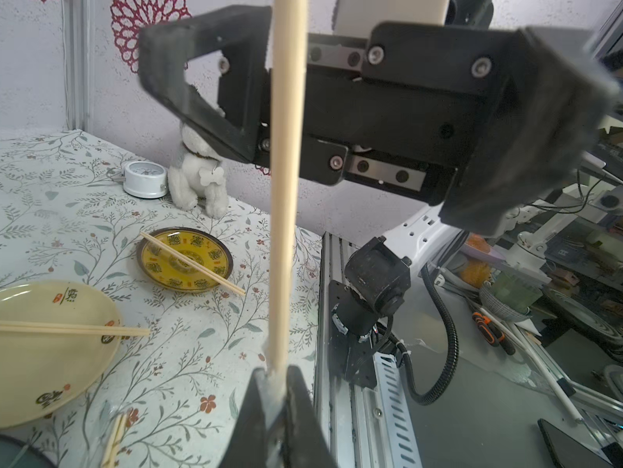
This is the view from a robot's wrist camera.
Input: What distance is there between the surface at [0, 82] and the yellow plate @ [223, 259]?
Output: roughly 594 millimetres
Input: Which is the closer of the two, the surface at [474, 369] or the surface at [98, 97]?
Output: the surface at [474, 369]
Input: Could you estimate how far the yellow plate @ [223, 259] is from the camera?
Output: roughly 459 millimetres
Input: Would the surface at [402, 336] be more than 1200 millimetres from the camera in this shot? Answer yes or no.
Output: no
Input: What is the distance between the camera and the surface at [84, 451]?
Output: roughly 199 millimetres
Input: Determine whether the surface at [448, 162] is positioned at a distance of less than 240 millimetres from the camera. Answer yes or no.
Output: yes
